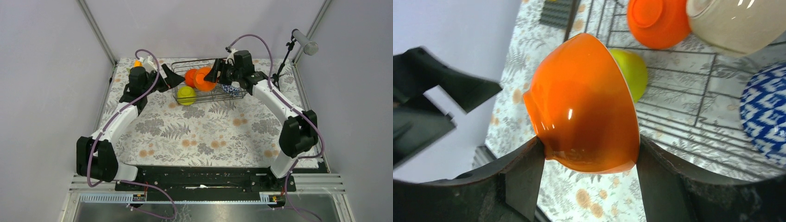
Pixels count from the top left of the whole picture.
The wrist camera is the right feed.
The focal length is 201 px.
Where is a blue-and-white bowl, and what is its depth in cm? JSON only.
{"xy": [766, 111], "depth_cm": 18.3}
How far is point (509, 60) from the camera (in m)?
0.652
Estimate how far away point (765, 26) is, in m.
0.185
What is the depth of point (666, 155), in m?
0.098
